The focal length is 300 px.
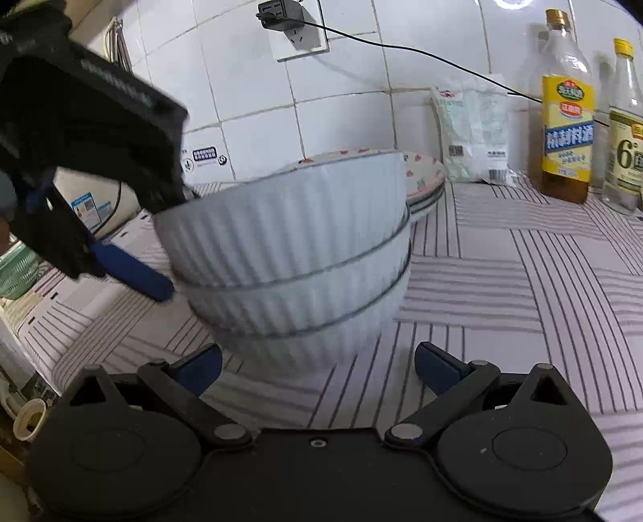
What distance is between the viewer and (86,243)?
0.133m

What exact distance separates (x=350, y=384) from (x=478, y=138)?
1.106ft

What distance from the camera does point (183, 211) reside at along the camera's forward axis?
0.302 feet

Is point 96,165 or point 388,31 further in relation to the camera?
point 388,31

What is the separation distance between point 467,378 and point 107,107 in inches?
5.83

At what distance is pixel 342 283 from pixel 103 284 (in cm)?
35.1

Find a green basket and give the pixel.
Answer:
[15,273]

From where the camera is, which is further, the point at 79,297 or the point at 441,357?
the point at 79,297

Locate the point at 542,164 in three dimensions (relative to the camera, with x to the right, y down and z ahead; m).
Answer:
(0.295, -0.147, 0.292)

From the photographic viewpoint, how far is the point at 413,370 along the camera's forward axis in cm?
15.3

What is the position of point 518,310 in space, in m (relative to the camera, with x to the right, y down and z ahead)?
(0.135, 0.022, 0.169)

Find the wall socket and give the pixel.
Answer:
[297, 28]

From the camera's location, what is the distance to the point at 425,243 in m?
0.253

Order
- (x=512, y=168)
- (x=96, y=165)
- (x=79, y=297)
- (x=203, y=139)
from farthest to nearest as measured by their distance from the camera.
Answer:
(x=203, y=139) > (x=512, y=168) > (x=79, y=297) > (x=96, y=165)

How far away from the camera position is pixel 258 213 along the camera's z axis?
86 millimetres

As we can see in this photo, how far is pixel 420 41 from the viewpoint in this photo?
0.303 meters

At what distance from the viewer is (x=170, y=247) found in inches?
4.19

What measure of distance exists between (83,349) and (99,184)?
37.5cm

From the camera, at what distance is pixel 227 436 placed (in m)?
0.055
